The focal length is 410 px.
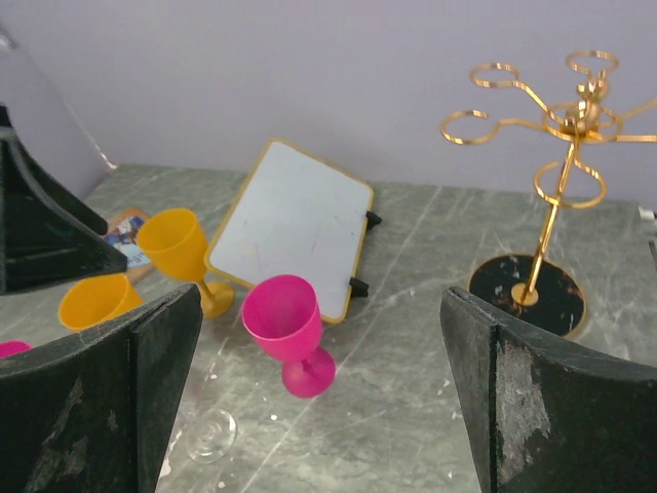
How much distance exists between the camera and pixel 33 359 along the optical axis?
0.078m

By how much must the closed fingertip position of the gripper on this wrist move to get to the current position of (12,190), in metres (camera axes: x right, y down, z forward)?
(-0.189, -0.048, 0.087)

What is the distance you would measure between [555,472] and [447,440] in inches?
17.65

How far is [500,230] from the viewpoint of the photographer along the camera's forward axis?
0.677m

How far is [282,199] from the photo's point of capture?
64.6 cm

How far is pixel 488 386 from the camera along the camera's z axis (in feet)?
0.342

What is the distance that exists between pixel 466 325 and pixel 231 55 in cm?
70.7

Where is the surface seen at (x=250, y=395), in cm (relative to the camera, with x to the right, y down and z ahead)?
(-11.5, 20.6, 54.5)

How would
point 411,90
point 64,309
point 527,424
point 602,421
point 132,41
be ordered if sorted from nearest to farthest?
point 602,421, point 527,424, point 64,309, point 411,90, point 132,41

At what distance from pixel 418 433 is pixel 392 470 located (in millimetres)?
52

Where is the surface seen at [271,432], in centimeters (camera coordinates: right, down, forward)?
(-8.2, 23.9, 50.8)

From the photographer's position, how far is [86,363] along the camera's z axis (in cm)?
8.1

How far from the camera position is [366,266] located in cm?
66.6

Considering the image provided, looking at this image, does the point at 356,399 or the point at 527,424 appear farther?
the point at 356,399

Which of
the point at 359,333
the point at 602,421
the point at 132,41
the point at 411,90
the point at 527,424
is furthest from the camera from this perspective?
the point at 132,41

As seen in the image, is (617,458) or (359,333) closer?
(617,458)

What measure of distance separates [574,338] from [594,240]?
0.192 m

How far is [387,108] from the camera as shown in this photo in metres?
0.687

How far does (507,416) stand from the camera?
0.093 m

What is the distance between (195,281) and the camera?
59.0 cm

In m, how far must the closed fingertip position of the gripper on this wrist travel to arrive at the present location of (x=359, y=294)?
0.469

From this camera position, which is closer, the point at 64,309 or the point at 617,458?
the point at 617,458

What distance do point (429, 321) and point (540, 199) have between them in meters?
0.325

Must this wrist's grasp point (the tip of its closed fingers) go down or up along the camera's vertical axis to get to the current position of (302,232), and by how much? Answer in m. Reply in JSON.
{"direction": "up", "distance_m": 0.034}

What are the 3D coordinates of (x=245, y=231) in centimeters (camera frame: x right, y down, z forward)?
(-13.1, -1.7, 58.4)

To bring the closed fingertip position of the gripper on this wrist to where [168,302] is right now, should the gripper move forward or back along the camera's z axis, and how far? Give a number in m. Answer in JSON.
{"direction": "back", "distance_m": 0.028}

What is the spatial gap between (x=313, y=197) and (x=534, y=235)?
0.369 metres
